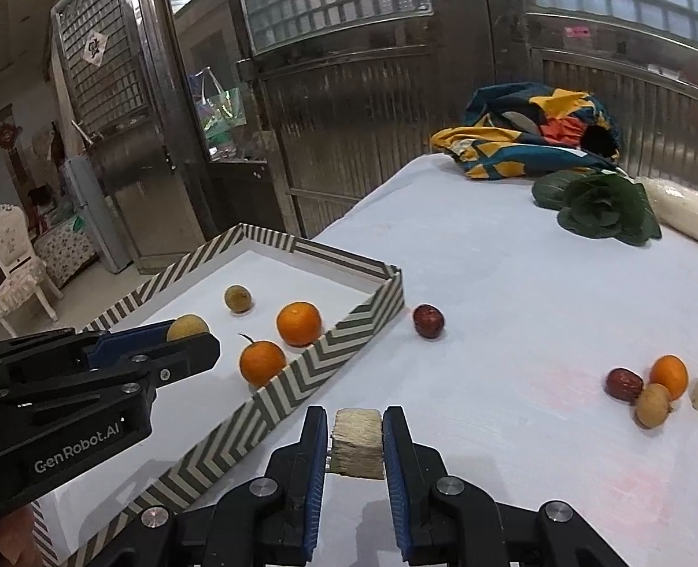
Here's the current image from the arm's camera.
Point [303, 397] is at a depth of 8.8 in.
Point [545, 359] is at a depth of 8.6 in.
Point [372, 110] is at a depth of 32.7 in.
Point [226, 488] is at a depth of 7.0 in.
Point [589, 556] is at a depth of 1.7 in.
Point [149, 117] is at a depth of 59.1 in.
